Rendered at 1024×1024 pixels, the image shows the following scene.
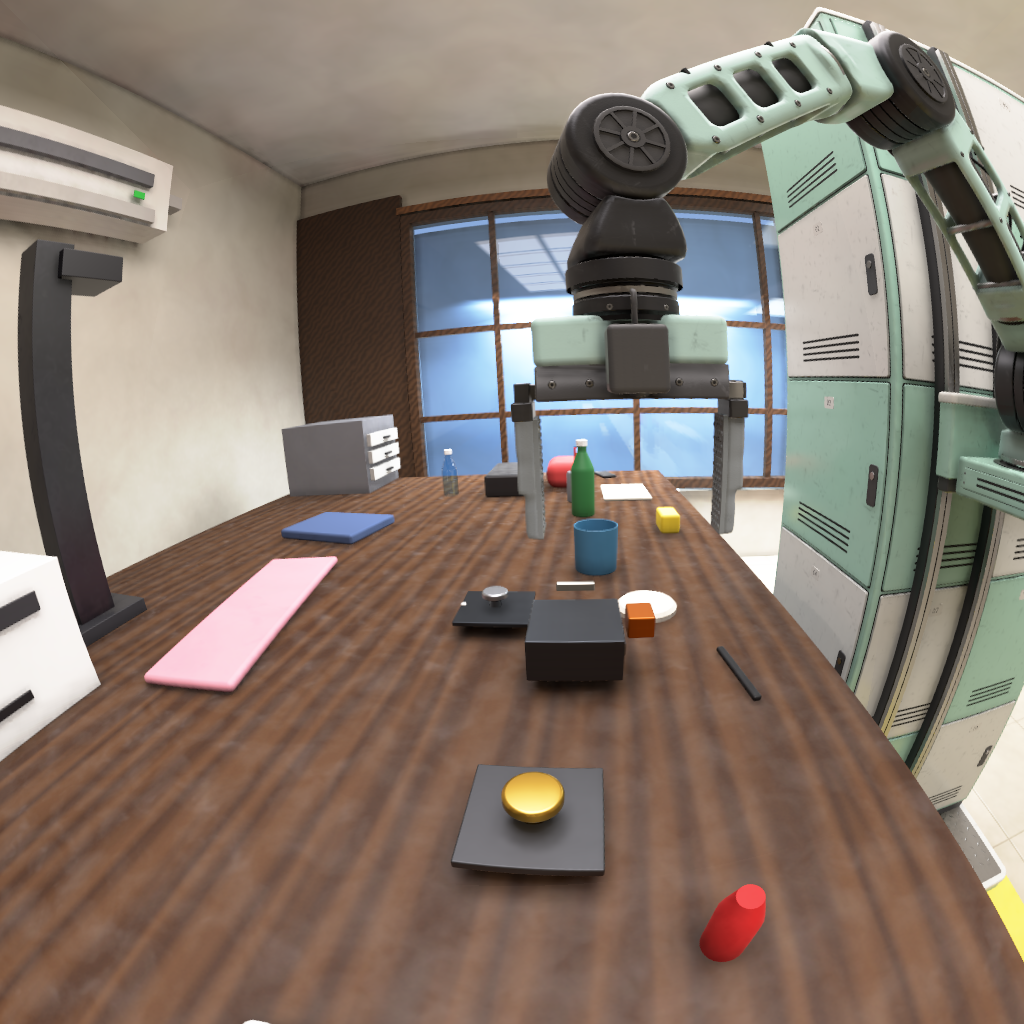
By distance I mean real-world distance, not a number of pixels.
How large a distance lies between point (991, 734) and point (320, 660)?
4.419 ft

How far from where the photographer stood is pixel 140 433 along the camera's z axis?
1.585 metres

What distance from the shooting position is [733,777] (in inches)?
15.32

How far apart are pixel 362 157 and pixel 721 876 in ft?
11.405

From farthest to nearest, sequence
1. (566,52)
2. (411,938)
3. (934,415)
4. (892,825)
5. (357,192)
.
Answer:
(357,192) > (566,52) > (934,415) > (892,825) > (411,938)

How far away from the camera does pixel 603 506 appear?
1469mm

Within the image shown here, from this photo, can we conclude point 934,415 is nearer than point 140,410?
Yes

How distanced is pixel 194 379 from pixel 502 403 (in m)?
1.731

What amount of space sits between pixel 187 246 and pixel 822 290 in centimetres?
254.8

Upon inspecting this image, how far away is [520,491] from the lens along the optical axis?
0.942ft

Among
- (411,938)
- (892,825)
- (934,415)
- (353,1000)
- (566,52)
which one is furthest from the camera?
(566,52)

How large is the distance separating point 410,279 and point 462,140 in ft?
3.213

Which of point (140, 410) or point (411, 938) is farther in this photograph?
point (140, 410)

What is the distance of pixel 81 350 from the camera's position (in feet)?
3.990

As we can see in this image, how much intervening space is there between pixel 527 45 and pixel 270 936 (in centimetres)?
268.2

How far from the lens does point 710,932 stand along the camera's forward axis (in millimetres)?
212

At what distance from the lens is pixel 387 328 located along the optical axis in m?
2.745

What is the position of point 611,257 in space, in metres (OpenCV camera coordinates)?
(0.054, -0.137, 0.228)

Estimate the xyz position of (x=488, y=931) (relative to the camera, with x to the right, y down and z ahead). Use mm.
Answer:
(-18, 313, 258)

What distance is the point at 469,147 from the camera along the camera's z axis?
240.1 cm

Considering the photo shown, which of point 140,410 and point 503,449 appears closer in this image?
point 140,410

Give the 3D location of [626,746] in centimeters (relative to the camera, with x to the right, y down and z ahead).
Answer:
(12.3, 25.2, 46.0)

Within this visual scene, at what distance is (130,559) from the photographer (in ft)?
5.015
